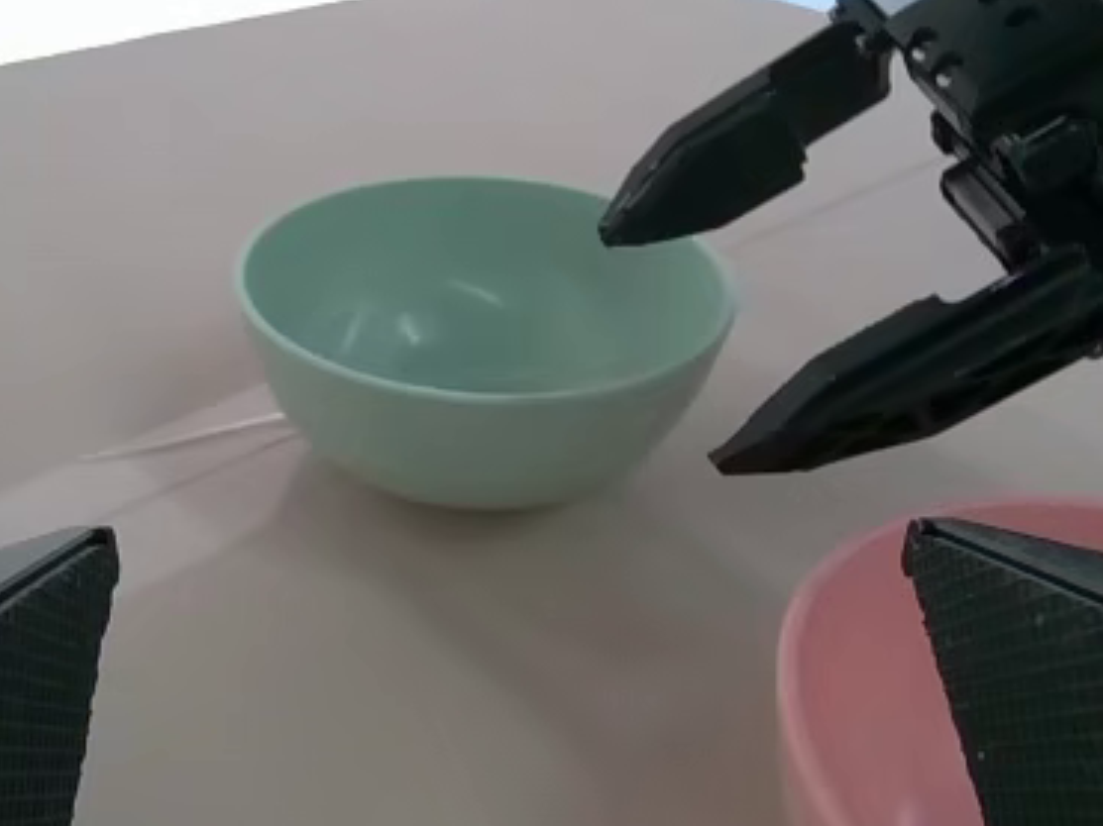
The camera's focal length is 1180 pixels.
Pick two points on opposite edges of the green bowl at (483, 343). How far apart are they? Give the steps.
Real span ≈ 11.8 cm
Edges: (257, 343), (723, 343)
Span in pixels = 723 - 257 = 466 px
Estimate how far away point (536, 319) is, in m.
0.389
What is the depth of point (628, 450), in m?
0.305
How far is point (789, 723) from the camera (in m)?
0.191
